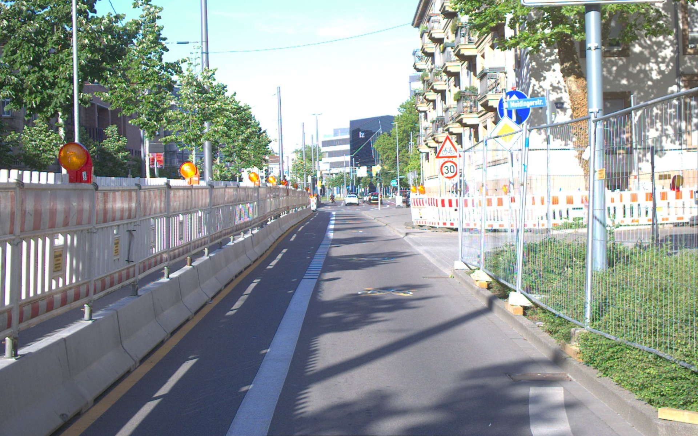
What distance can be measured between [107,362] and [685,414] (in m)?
4.37

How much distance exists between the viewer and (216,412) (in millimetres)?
8646

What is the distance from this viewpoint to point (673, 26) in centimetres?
3517

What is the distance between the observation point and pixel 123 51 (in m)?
22.8

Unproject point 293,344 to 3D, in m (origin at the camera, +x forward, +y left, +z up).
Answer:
(12.42, 0.53, -1.30)

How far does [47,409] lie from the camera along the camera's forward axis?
7.67m

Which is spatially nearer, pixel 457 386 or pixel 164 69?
pixel 457 386

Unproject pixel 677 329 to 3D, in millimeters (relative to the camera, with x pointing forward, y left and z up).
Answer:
(9271, -2459, -859)

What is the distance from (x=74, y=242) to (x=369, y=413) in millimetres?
2393

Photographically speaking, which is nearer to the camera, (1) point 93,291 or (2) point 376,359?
(1) point 93,291

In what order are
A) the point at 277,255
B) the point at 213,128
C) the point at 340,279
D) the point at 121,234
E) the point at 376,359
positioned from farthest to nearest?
1. the point at 213,128
2. the point at 277,255
3. the point at 340,279
4. the point at 376,359
5. the point at 121,234

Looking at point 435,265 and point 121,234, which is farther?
point 435,265

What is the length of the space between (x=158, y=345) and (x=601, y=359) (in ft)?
13.8

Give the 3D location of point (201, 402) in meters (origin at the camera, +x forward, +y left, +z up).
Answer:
(9.09, 1.06, -1.37)

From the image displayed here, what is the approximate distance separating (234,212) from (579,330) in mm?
10603

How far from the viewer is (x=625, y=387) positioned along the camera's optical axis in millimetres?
8803

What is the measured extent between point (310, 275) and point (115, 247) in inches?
459

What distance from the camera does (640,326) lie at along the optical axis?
9558 mm

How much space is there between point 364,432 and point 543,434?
3.73ft

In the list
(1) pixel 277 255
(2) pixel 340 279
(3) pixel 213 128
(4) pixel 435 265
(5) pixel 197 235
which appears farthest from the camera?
(3) pixel 213 128

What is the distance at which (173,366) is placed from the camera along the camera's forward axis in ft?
36.0

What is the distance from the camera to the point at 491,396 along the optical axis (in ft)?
30.5

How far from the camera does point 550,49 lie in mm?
35505
